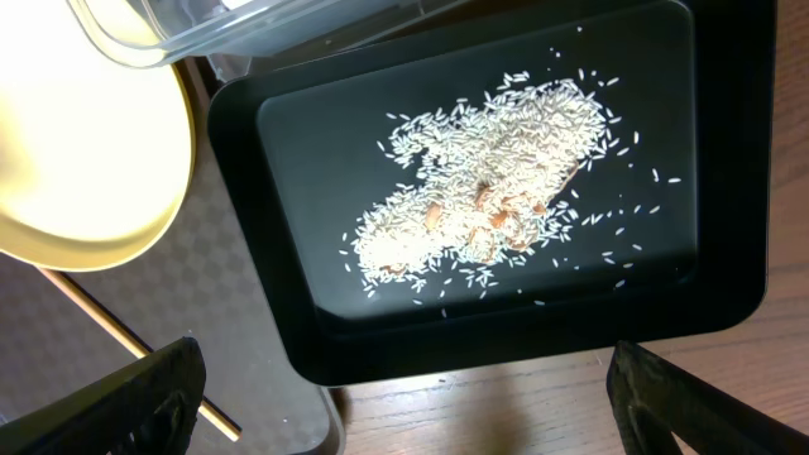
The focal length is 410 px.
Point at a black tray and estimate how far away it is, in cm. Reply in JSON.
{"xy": [298, 121], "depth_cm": 24.4}
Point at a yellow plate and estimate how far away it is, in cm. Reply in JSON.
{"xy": [96, 130], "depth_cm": 25.5}
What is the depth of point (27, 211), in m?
0.277
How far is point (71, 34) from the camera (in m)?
0.239
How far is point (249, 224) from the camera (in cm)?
23.5
